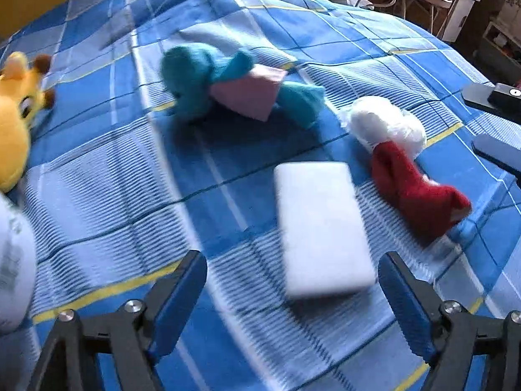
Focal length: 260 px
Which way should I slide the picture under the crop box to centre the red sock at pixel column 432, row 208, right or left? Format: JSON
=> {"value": "left"}
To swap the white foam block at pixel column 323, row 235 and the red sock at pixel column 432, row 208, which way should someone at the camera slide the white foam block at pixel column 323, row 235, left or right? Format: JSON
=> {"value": "right"}
